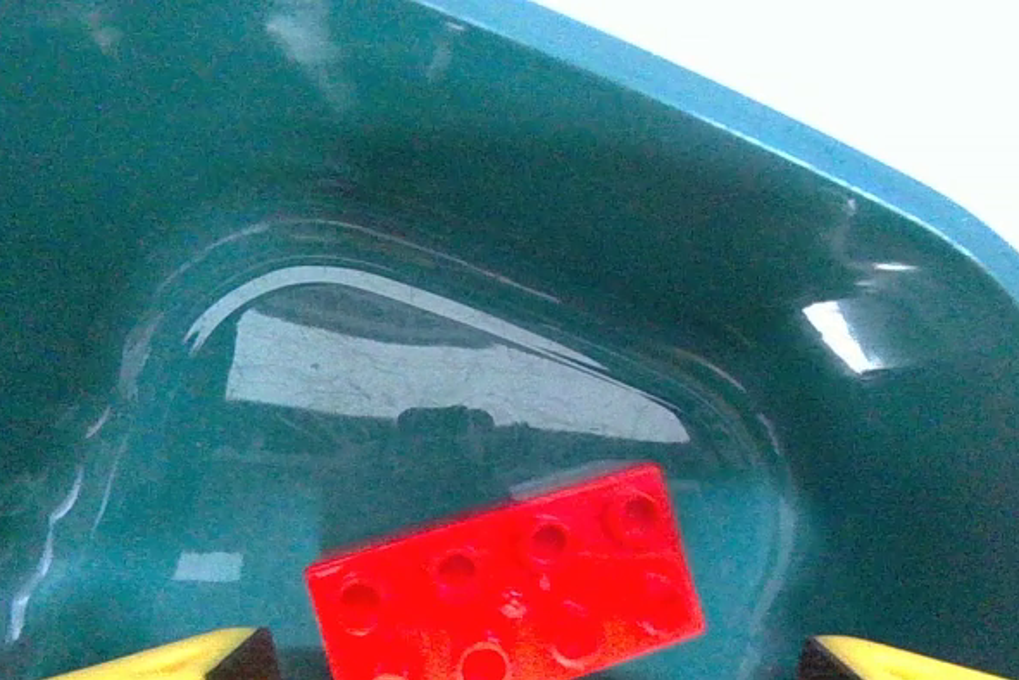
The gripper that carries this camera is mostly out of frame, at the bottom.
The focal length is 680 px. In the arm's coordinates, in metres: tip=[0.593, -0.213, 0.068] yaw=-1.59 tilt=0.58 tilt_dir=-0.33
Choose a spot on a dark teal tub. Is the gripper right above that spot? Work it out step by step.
Dark teal tub: pixel (888, 346)
Going straight down, the gripper lands at: (512, 635)
Error right in the picture ~ 0.052 m
Error up in the picture ~ 0.046 m
Picture right, in the arm's axes = (cos(yaw), sin(yaw)) = (cos(-1.59), sin(-1.59)) = (-0.019, -1.000)
Picture up, in the arm's axes = (-sin(yaw), cos(yaw)) = (1.000, -0.019)
Move = error right * picture right + error up * picture up = 0.052 * (-0.019, -1.000) + 0.046 * (1.000, -0.019) = (0.045, -0.053) m
Target = tip + move = (0.593, -0.213) + (0.045, -0.053) = (0.638, -0.266) m
Distance to move = sqrt(0.045**2 + (-0.053)**2) = 0.070 m
Lined up (within 0.02 m)? 0.070 >= 0.02, so no
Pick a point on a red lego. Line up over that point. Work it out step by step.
Red lego: pixel (506, 596)
Going straight down, the gripper lands at: (512, 635)
Error right in the picture ~ -0.001 m
Error up in the picture ~ 0.006 m
Picture right, in the arm's axes = (cos(yaw), sin(yaw)) = (cos(-1.59), sin(-1.59)) = (-0.019, -1.000)
Picture up, in the arm's axes = (-sin(yaw), cos(yaw)) = (1.000, -0.019)
Move = error right * picture right + error up * picture up = -0.001 * (-0.019, -1.000) + 0.006 * (1.000, -0.019) = (0.006, 0.001) m
Target = tip + move = (0.593, -0.213) + (0.006, 0.001) = (0.599, -0.212) m
Distance to move = sqrt(0.006**2 + 0.001**2) = 0.006 m
Already lined up (within 0.02 m)? 0.006 < 0.02, so yes
